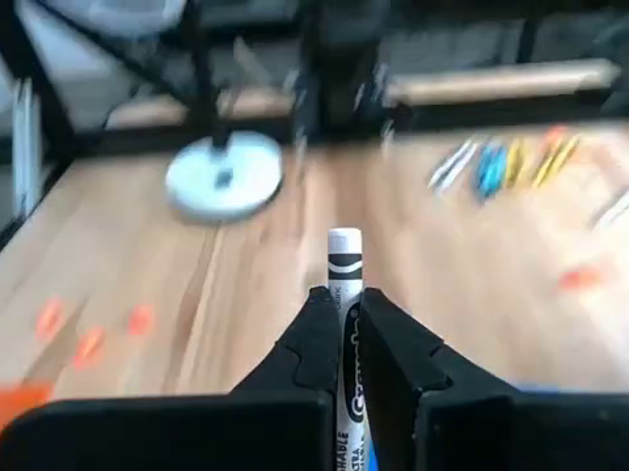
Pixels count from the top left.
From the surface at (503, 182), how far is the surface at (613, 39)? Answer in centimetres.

319.1

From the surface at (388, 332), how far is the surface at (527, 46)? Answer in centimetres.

266.3

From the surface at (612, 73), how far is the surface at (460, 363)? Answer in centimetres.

68.9

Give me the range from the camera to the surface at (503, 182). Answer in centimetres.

44.3

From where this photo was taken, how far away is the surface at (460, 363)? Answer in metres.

0.068

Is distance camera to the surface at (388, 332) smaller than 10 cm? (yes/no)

yes

